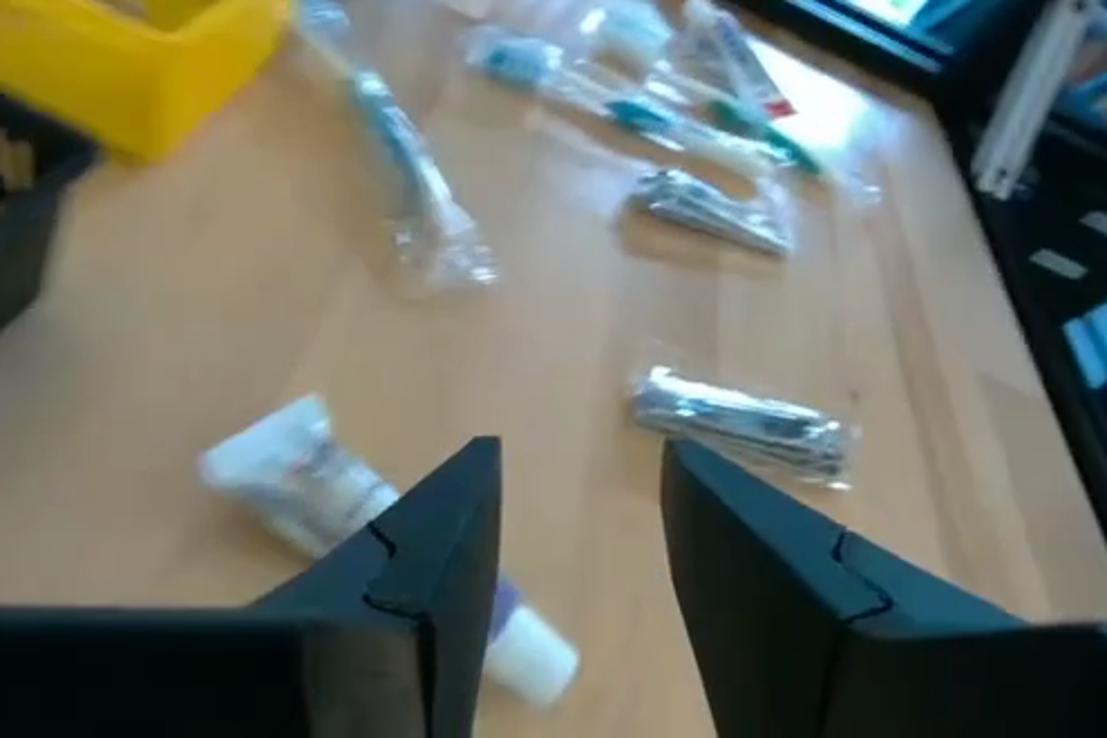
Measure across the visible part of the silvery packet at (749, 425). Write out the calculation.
True size ≈ 8.1 cm
Opposite edges: (632, 391), (847, 455)
Apparent size = √((847 − 632)² + (455 − 391)²) = 224 px
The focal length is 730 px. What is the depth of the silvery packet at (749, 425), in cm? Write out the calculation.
Distance = focal length × true size / apparent size = 730 × 8.1 / 224 = 26.4 cm
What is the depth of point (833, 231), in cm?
37.4
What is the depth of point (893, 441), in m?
0.289
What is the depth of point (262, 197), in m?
0.248
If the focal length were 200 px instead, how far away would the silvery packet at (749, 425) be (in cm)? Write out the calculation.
Distance = focal length × true size / apparent size = 200 × 8.1 / 224 = 7.2 cm
